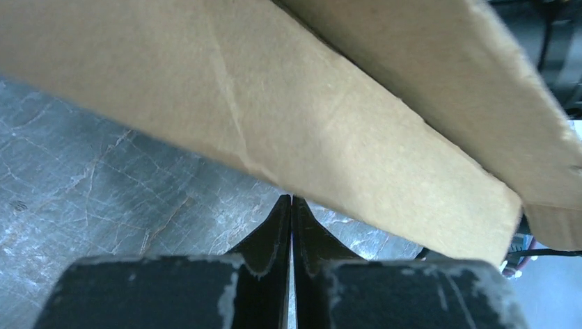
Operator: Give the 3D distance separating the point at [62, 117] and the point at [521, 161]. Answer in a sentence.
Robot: Between the point at [62, 117] and the point at [521, 161], the distance is 193mm.
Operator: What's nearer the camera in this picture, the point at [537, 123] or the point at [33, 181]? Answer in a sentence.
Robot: Of the two, the point at [537, 123] and the point at [33, 181], the one nearest the camera is the point at [537, 123].
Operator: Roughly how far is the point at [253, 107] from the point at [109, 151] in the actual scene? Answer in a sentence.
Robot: The point at [109, 151] lies at a distance from the point at [253, 107] of about 124mm.
